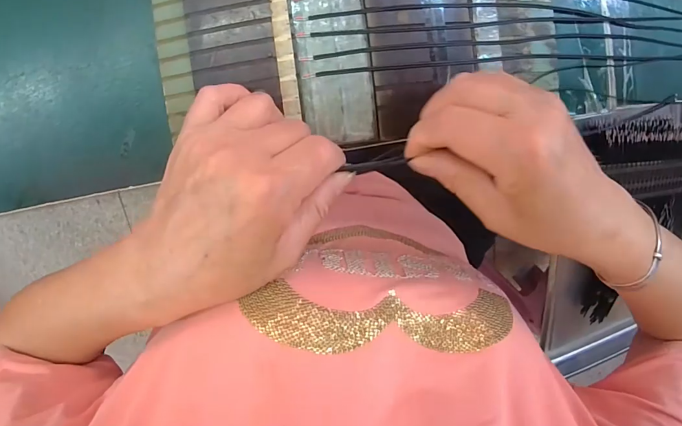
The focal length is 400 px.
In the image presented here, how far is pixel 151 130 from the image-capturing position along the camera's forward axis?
9.34 inches

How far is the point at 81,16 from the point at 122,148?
10.1cm

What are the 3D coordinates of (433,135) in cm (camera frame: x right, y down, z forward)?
(4.3, -3.6, 18.1)

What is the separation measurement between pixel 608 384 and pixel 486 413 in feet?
0.50

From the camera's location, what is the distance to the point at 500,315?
209 millimetres

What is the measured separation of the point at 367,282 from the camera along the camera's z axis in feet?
0.70

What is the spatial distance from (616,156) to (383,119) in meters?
0.46

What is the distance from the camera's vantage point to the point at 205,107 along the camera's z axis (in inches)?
7.33

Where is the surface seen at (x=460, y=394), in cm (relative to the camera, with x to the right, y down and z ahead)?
(5.9, 9.0, 17.5)

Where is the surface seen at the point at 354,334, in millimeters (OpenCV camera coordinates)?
(7, 59, 187)

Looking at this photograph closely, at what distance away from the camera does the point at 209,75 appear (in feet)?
0.72

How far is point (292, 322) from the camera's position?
0.19 metres

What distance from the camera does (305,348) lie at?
0.586ft

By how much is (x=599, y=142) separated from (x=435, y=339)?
48.4 cm

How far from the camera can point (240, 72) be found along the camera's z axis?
0.726 ft

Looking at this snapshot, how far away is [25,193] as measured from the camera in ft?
0.81

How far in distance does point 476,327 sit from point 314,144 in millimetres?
127

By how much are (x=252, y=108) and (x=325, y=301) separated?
0.339ft
